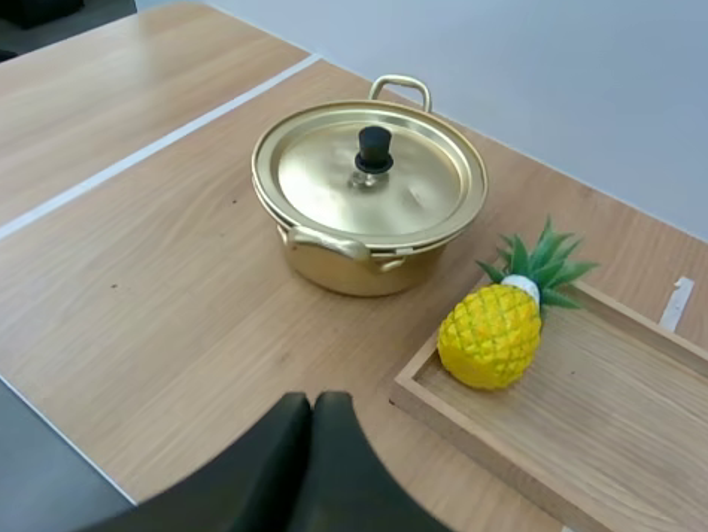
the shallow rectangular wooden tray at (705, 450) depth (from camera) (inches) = 13.9
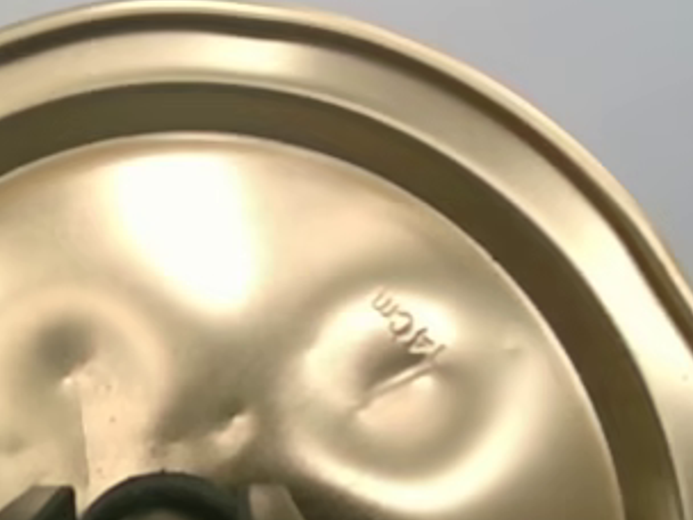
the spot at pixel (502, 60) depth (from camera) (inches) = 11.7
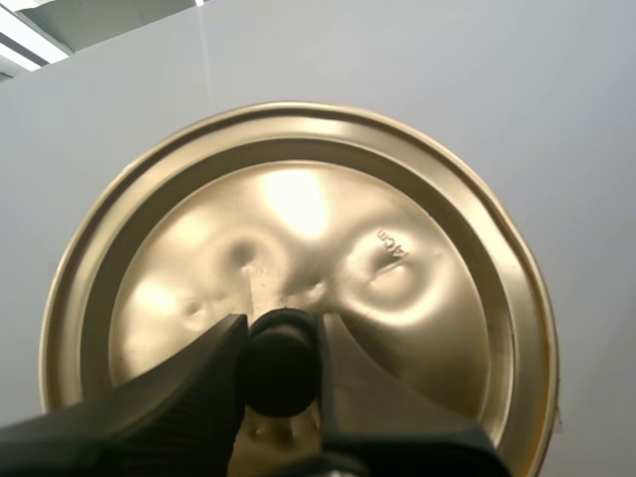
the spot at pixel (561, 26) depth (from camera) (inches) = 11.4
